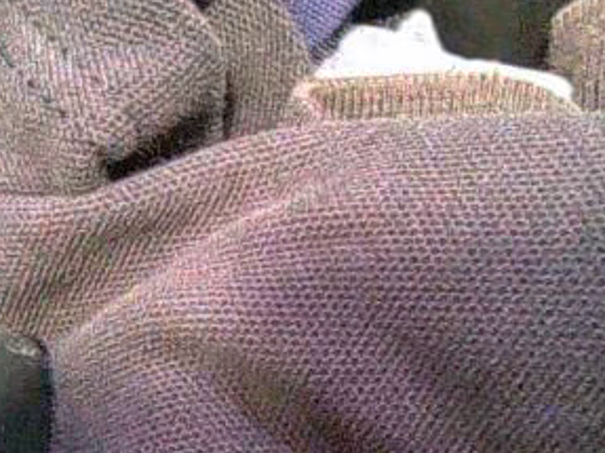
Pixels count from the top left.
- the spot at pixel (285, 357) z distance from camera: 8 cm
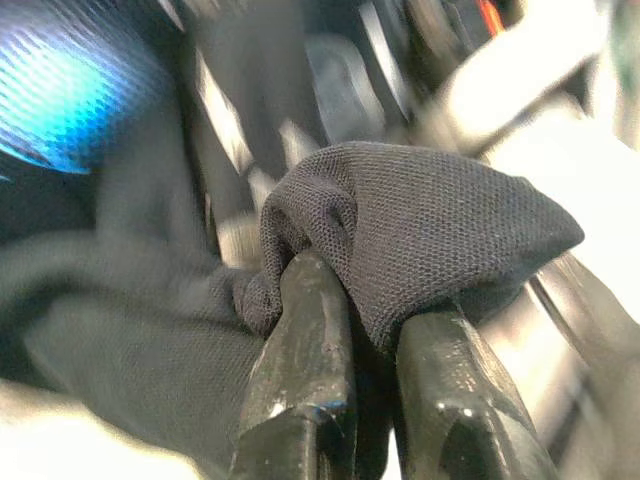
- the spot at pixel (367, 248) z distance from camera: 8 cm
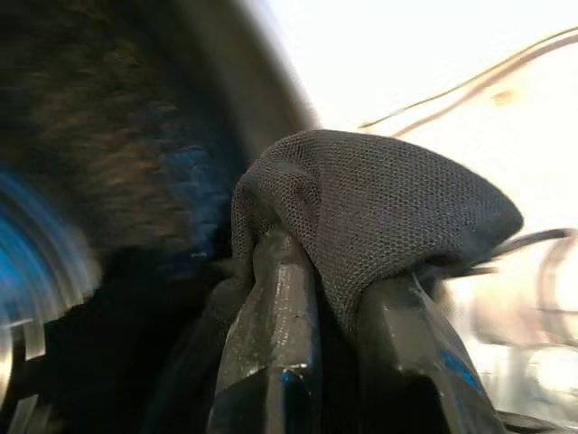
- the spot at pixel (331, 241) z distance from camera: 7 cm
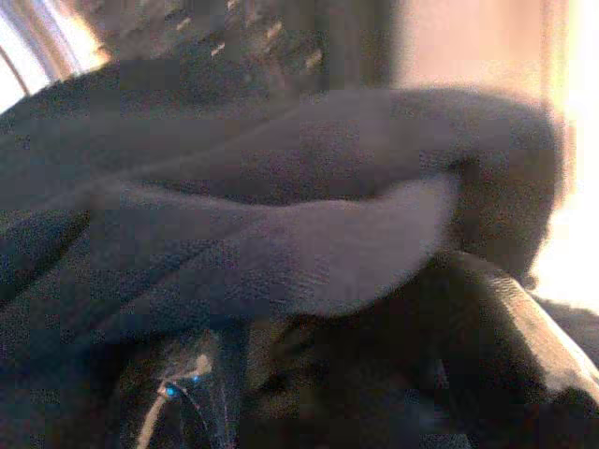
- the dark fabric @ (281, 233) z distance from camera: 6 cm
